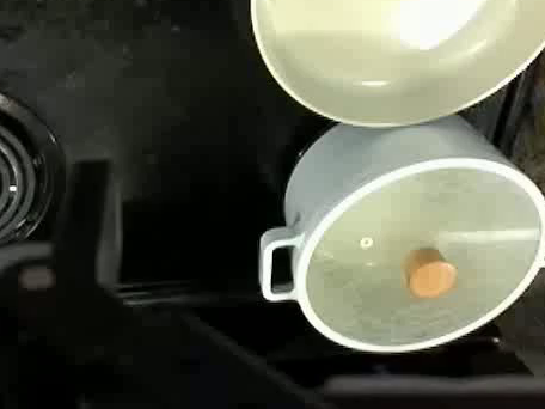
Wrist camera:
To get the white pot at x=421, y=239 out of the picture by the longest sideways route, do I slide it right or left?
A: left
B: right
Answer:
A
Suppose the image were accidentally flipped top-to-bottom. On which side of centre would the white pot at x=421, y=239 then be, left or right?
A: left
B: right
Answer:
B
